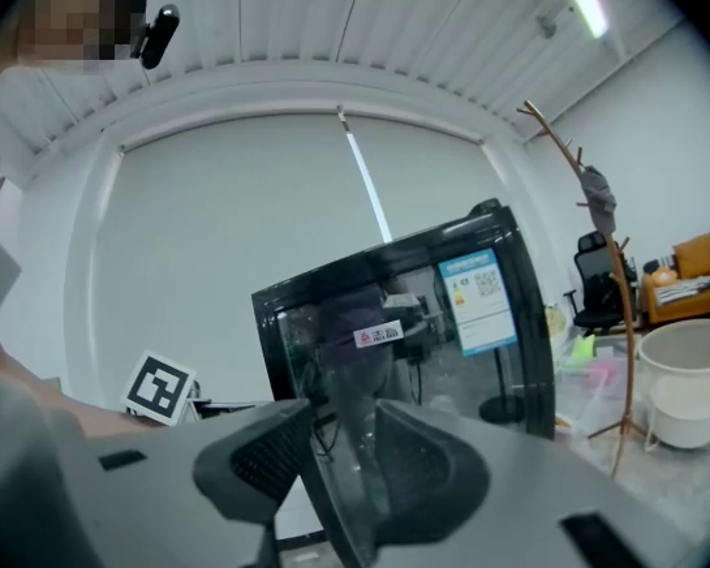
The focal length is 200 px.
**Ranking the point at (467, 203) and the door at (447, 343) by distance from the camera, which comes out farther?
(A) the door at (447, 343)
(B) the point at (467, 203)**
B

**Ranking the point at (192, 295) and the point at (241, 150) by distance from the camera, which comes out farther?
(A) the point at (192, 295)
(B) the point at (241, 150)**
B

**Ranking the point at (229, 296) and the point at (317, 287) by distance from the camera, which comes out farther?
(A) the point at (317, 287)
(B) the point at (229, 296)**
B

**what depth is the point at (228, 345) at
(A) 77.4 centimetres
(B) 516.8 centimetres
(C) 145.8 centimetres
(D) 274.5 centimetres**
A

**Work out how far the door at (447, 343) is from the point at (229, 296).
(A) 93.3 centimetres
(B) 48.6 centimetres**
A

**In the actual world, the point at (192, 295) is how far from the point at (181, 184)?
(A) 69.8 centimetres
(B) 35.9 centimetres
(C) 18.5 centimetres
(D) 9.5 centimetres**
A

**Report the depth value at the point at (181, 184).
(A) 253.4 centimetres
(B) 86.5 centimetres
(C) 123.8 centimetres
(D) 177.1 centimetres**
B

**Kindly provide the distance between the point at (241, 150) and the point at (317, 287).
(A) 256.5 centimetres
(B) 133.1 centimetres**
B

